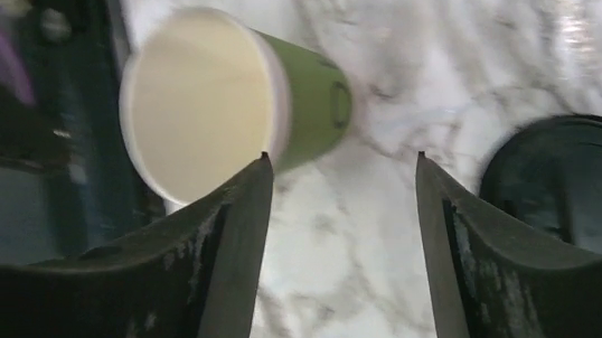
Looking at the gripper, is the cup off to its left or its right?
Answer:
left
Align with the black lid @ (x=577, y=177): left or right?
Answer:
right
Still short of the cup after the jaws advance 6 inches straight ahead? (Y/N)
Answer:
N
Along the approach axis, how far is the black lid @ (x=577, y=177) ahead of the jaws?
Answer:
1.4 inches
